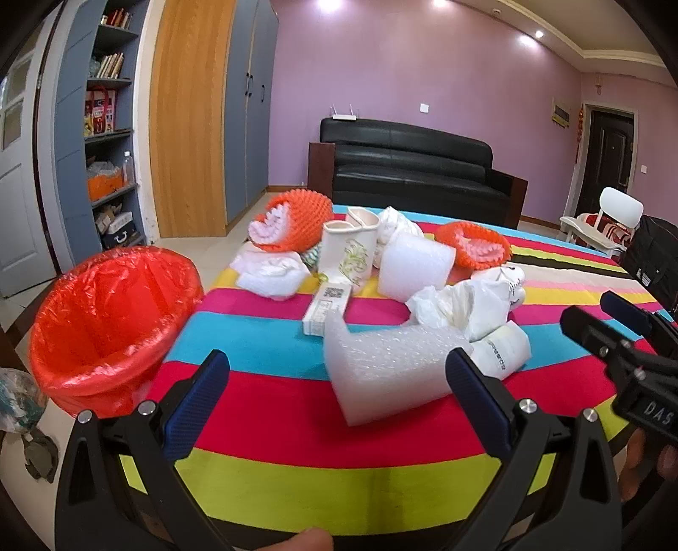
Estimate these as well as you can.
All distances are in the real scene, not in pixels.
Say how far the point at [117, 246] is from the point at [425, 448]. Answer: 160.6 centimetres
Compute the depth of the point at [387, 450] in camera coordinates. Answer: 13.1 centimetres
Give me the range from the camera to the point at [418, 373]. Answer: 13.0 centimetres
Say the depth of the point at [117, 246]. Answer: 105.9 centimetres
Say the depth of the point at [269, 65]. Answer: 166.5 centimetres
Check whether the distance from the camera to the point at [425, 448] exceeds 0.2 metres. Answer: no
